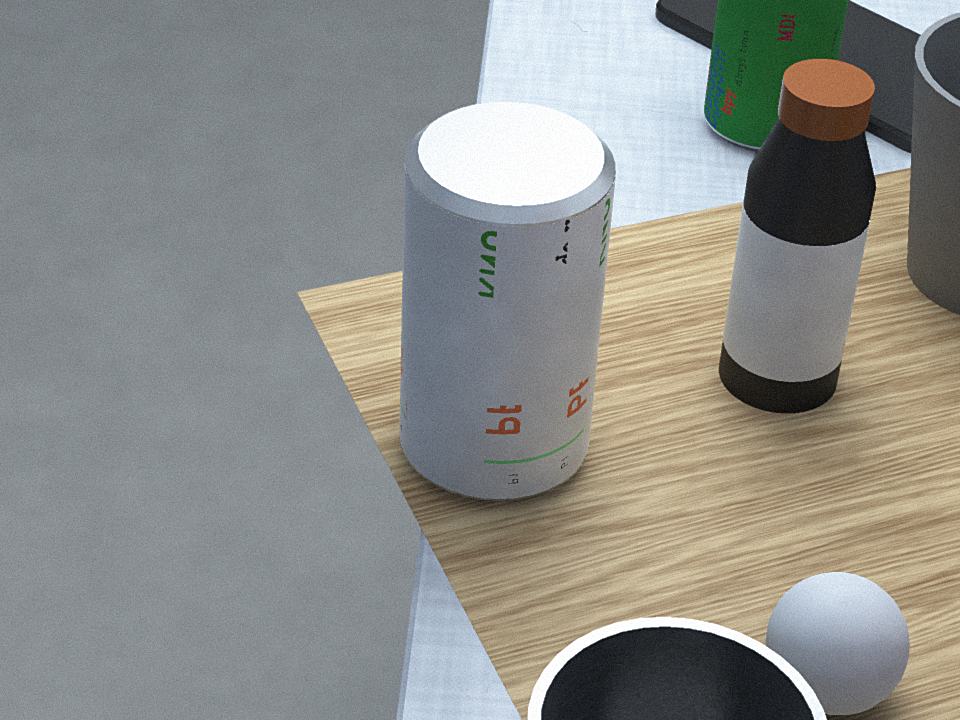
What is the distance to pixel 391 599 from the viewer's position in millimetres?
1581

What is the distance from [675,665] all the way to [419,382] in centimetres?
17.0

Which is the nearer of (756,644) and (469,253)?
(756,644)

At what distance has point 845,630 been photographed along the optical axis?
586 mm

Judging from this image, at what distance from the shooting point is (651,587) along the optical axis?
651 mm

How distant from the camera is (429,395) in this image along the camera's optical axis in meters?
0.657

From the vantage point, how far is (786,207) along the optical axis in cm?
66.8

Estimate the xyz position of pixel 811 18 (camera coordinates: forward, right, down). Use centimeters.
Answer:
(80.9, 13.4, -13.8)

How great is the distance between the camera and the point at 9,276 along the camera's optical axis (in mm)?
1883

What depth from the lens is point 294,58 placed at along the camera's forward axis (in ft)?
7.241

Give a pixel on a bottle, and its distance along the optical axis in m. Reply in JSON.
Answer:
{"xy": [801, 242], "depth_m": 0.674}

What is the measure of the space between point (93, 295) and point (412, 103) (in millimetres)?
454

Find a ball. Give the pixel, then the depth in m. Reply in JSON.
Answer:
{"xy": [841, 640], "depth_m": 0.586}

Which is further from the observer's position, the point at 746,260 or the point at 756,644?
the point at 746,260

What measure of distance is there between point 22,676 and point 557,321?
98.0 centimetres

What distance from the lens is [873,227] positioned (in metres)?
0.814

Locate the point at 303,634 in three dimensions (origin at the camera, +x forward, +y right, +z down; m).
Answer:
(1.549, -0.136, 0.212)

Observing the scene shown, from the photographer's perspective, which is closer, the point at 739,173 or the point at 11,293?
the point at 739,173

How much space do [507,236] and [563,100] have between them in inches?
11.27
